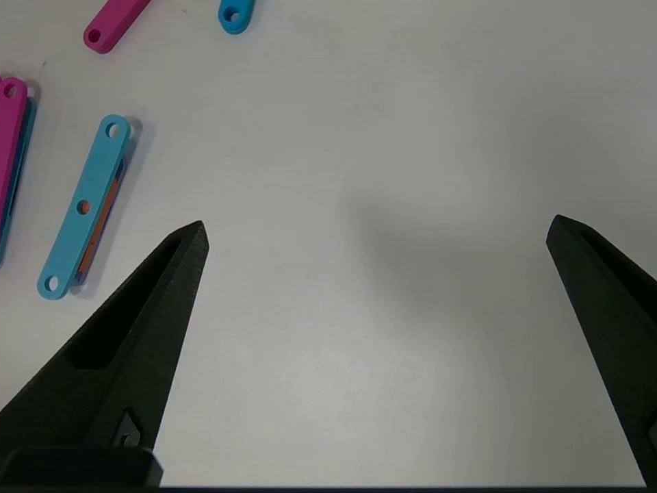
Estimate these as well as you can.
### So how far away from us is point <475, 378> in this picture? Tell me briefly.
The picture puts point <475, 378> at a depth of 8.9 inches.

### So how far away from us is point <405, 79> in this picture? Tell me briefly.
The picture puts point <405, 79> at a depth of 9.9 inches.

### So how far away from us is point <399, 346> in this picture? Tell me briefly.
The picture puts point <399, 346> at a depth of 9.3 inches.

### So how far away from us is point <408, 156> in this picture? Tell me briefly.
The picture puts point <408, 156> at a depth of 9.7 inches.

